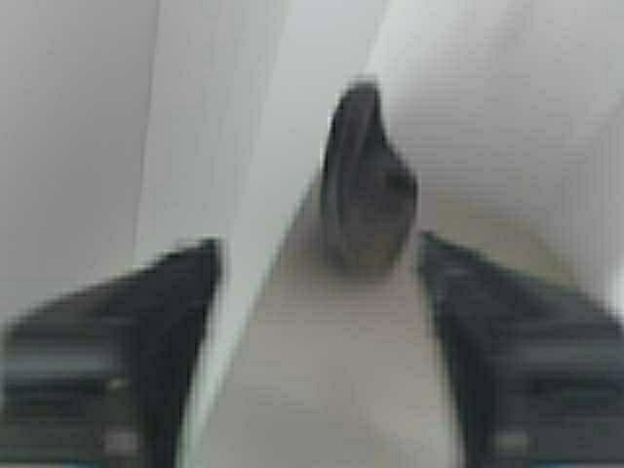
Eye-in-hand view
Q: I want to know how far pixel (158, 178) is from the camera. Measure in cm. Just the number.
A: 51.9
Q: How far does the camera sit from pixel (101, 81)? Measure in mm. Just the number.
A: 428
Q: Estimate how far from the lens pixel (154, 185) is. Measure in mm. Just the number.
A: 524
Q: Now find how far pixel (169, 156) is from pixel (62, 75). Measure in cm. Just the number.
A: 11.4
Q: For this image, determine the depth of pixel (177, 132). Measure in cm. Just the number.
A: 47.7
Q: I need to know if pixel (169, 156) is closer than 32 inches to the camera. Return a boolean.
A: true
